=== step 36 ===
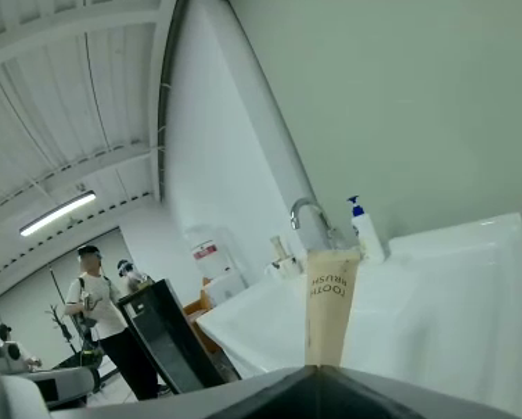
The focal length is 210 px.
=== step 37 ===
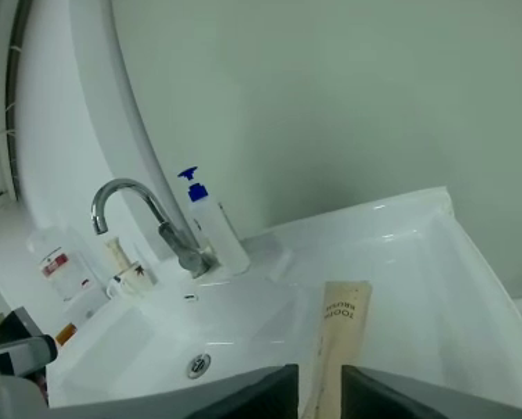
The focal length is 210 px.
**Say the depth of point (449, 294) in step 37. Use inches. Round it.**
5in.

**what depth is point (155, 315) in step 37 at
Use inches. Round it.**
22in.

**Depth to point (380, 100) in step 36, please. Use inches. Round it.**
24in.

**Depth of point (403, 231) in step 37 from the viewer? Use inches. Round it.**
10in.

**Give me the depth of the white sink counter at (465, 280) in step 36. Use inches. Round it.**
9in.

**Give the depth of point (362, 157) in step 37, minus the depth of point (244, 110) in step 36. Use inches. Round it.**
-23in.

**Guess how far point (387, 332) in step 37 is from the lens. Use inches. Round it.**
5in.

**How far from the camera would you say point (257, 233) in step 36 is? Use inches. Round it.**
50in.

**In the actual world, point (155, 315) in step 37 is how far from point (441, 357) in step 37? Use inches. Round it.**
26in.

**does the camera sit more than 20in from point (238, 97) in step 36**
Yes.

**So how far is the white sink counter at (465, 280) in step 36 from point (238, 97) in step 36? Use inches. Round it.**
44in.

